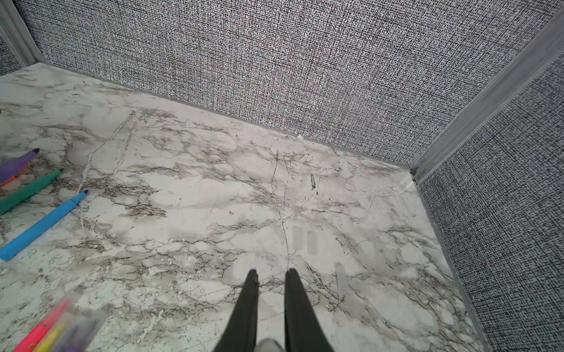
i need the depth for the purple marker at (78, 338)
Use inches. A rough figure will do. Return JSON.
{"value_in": 9}

